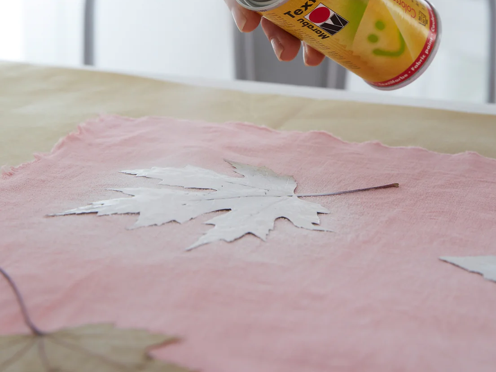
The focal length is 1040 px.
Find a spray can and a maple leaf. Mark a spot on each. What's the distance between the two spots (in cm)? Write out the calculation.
Spray can: at (331, 1), depth ≈ 55.6 cm
Maple leaf: at (226, 192), depth ≈ 54.3 cm
Gap in the image plane ≈ 11.5 cm
Depth gap = 55.6 − 54.3 = 1.3 cm
Total distance = √(gap in the image plane² + depth gap²) = √(11.5² + 1.3²) = 11.6 cm
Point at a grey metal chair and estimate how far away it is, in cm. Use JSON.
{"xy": [255, 41], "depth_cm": 104.2}
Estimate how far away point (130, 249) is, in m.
0.486
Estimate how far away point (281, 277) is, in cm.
46.5
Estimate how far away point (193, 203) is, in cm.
53.0
